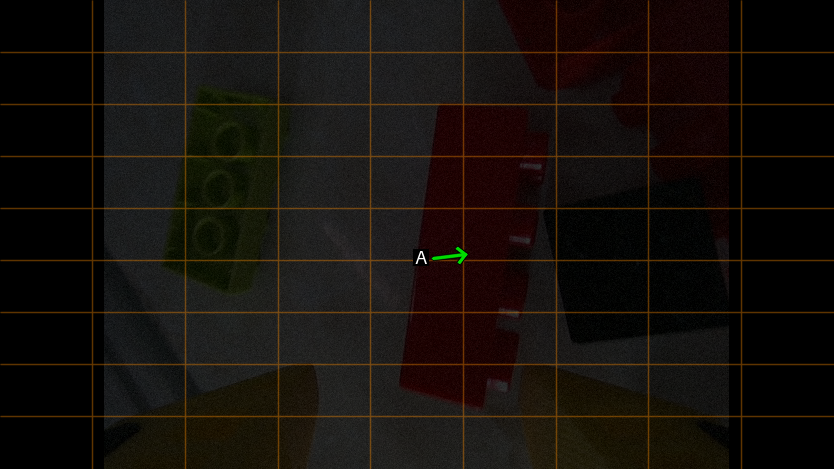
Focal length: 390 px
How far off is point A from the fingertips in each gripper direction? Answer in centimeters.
1.0 centimeters to the right, then 3.4 centimeters up, then 0.3 centimeters forward

